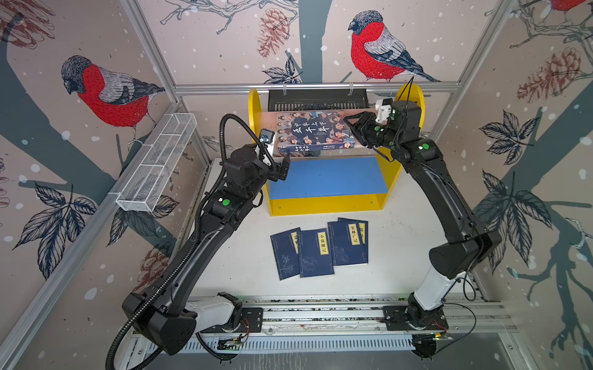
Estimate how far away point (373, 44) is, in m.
0.850
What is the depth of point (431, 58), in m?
0.878
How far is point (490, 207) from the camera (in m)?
0.798
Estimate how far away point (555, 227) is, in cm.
59.0
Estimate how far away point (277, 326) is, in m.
0.734
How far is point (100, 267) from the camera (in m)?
0.625
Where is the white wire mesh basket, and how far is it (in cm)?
(148, 182), 73.4 cm
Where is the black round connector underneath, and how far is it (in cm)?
(428, 347), 71.4 cm
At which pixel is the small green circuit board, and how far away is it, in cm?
(238, 344), 70.8 cm
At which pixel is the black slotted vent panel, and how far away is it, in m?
(280, 100), 0.949 m
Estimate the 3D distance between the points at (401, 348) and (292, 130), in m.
0.765
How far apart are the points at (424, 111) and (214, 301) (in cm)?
78.9
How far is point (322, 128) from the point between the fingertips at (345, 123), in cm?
7.4
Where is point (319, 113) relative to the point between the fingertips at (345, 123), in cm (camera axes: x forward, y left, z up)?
5.1, 8.1, 4.7
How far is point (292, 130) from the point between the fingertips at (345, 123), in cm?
17.0
